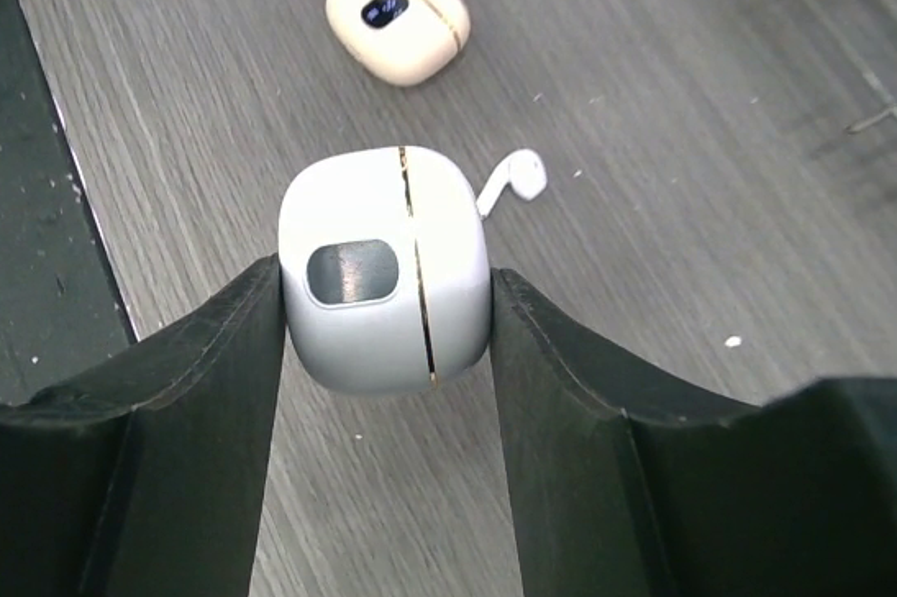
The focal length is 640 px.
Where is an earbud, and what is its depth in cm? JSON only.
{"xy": [520, 171], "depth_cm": 22.9}
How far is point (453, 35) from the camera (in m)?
0.237
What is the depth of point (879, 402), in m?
0.033
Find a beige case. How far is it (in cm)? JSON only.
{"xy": [404, 51], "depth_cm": 23.3}
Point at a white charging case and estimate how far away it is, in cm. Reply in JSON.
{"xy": [382, 245], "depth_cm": 12.9}
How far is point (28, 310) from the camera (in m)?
0.228
